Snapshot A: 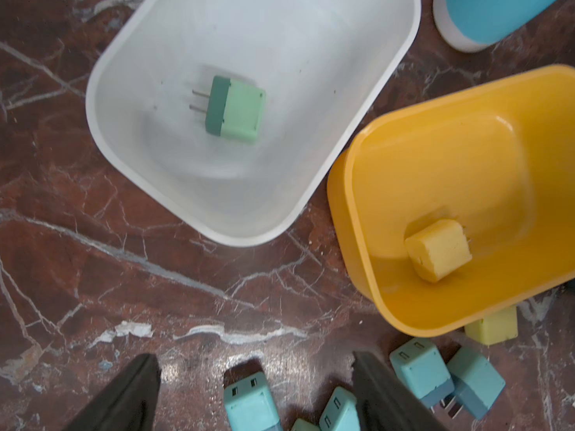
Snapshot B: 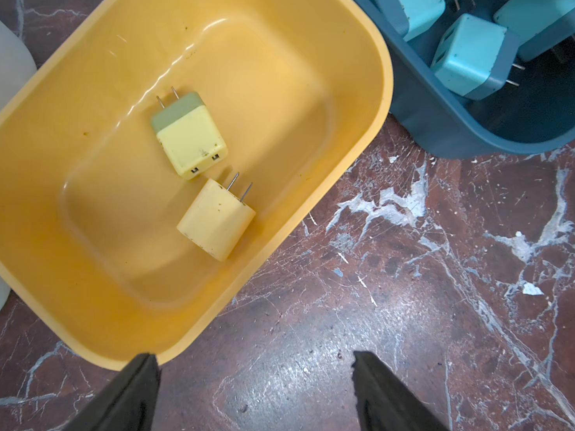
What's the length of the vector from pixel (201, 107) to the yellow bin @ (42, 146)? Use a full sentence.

Taking depth into account, pixel (201, 107) and the yellow bin @ (42, 146) are 10.9 cm apart.

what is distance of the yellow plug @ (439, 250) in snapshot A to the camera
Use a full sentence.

The z-distance from the camera to the yellow plug @ (439, 250) in snapshot A is 26.1 cm.

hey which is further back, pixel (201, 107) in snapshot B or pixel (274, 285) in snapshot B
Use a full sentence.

Between pixel (274, 285) in snapshot B and pixel (201, 107) in snapshot B, the one that lies farther from the camera is pixel (274, 285) in snapshot B.

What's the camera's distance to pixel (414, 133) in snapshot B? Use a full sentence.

Pixel (414, 133) in snapshot B has a depth from the camera of 21.7 cm.

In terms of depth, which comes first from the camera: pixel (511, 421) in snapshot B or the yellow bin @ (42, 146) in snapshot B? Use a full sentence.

Between pixel (511, 421) in snapshot B and the yellow bin @ (42, 146) in snapshot B, the one more in the foreground is the yellow bin @ (42, 146) in snapshot B.

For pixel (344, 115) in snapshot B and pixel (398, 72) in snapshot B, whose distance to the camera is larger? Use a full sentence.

Comparing how far pixel (344, 115) in snapshot B and pixel (398, 72) in snapshot B are from the camera, the farther is pixel (344, 115) in snapshot B.

